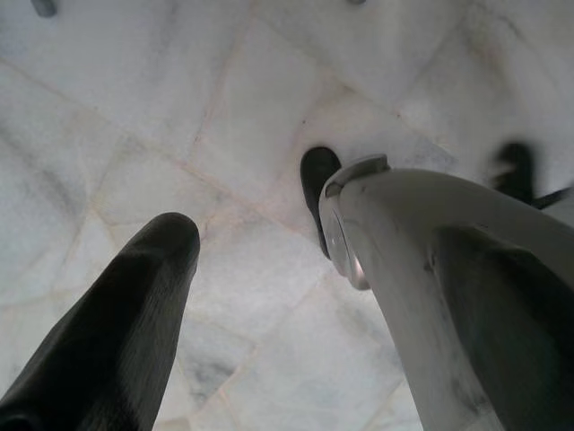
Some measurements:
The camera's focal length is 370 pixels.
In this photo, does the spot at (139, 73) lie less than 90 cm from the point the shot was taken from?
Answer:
Yes.
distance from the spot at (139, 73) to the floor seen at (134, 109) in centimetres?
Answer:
Approximately 5.5 cm.
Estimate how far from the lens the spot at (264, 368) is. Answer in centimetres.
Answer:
Approximately 66.8 cm.
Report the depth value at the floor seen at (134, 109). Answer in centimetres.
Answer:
Approximately 57.0 cm.
